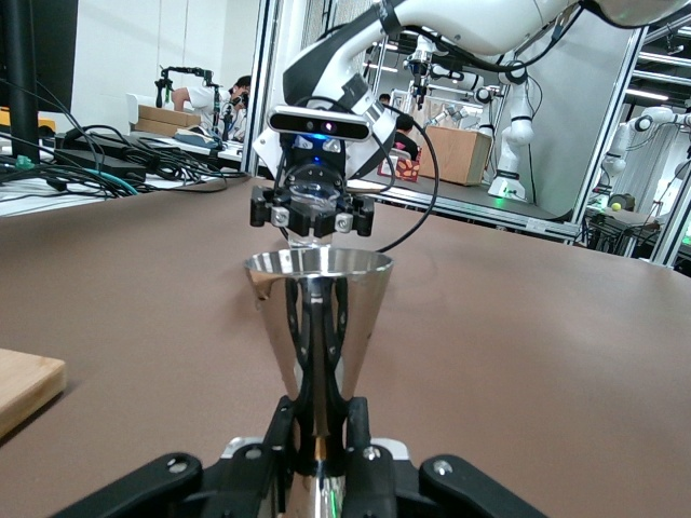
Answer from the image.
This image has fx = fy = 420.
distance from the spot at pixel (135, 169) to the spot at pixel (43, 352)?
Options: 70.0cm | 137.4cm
70.0cm
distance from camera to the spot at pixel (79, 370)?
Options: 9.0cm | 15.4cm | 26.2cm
26.2cm
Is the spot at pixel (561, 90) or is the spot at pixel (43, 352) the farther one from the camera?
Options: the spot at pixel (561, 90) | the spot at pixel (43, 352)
the spot at pixel (561, 90)
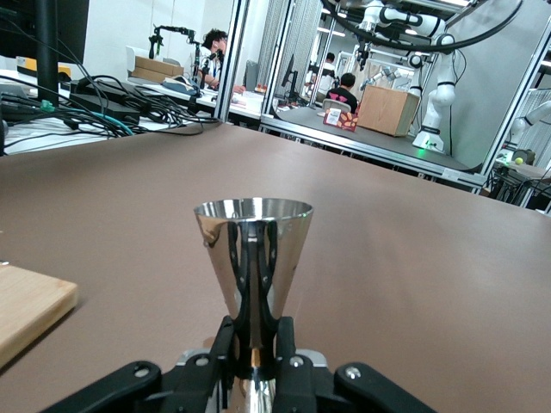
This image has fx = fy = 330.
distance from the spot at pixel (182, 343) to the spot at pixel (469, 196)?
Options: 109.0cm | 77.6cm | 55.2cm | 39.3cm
109.0cm
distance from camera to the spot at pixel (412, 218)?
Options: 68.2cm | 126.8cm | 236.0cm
68.2cm
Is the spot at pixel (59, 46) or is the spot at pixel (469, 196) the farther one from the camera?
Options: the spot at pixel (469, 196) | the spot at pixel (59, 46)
the spot at pixel (469, 196)
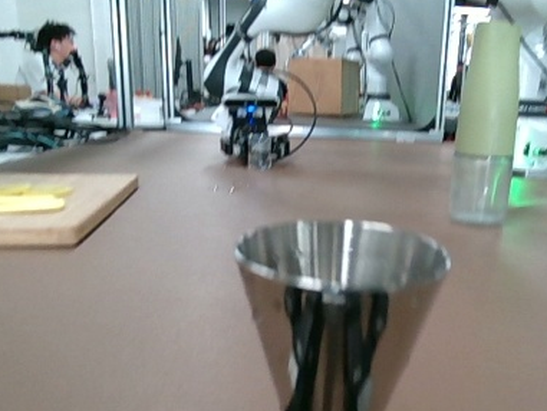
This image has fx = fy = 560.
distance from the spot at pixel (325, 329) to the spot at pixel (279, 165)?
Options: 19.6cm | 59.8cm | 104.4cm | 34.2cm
104.4cm
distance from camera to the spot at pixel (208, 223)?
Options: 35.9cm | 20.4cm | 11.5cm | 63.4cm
63.4cm
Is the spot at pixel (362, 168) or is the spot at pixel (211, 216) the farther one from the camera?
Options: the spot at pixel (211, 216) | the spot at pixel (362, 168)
the spot at pixel (362, 168)
